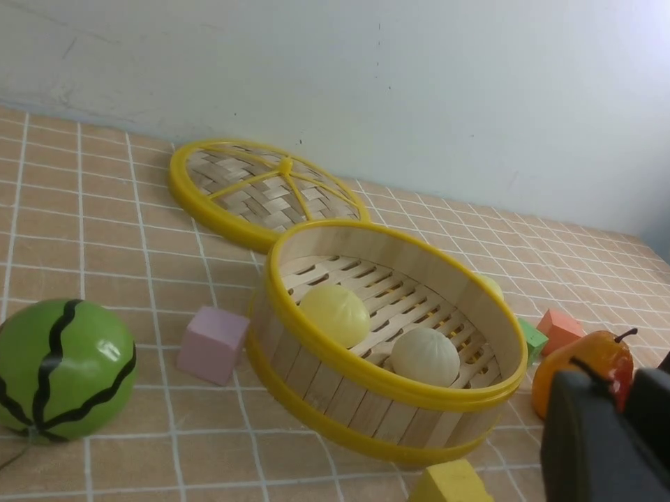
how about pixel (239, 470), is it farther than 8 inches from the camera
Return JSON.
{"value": true}
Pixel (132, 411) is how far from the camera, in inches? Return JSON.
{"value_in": 15.3}
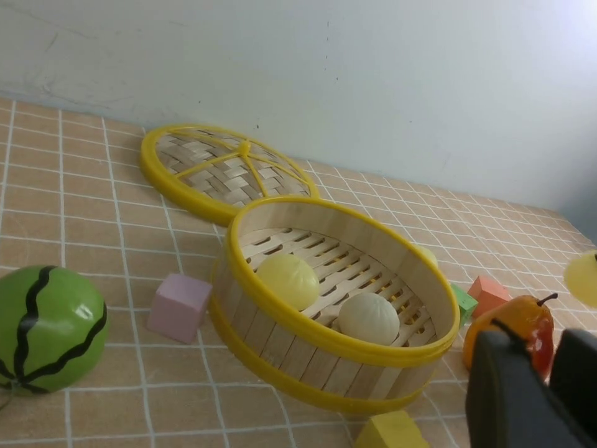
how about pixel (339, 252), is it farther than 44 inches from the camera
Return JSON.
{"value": false}
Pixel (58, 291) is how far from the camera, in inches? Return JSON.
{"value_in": 13.0}
